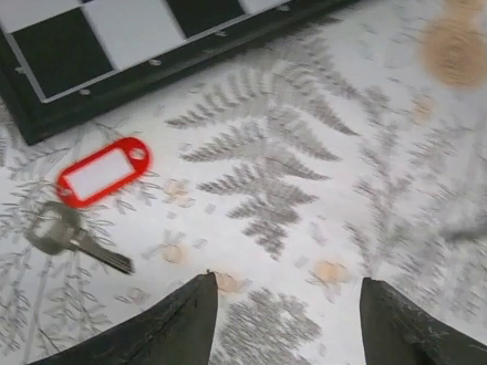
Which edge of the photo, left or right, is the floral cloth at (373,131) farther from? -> Left.
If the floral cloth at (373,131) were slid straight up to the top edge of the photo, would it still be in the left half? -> No.
